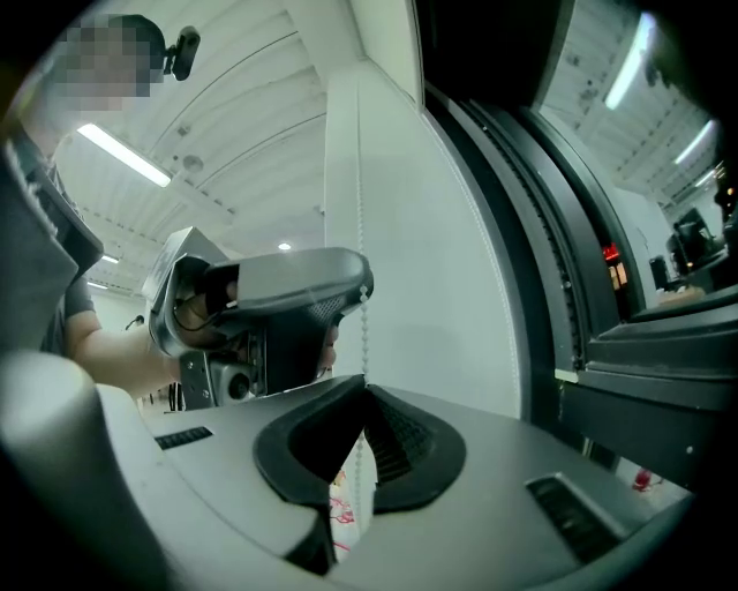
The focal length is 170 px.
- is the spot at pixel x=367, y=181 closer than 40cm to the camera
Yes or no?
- Yes
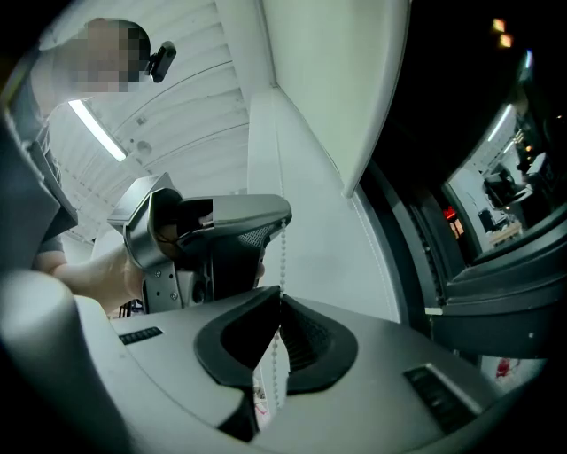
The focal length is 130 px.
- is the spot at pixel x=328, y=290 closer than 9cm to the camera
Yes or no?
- No
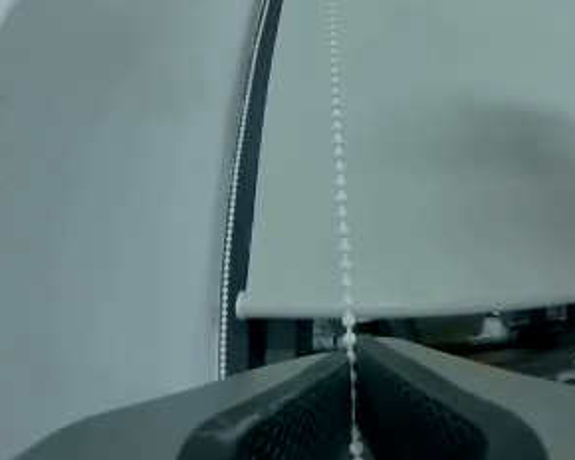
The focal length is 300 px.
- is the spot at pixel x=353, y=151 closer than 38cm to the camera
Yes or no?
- Yes
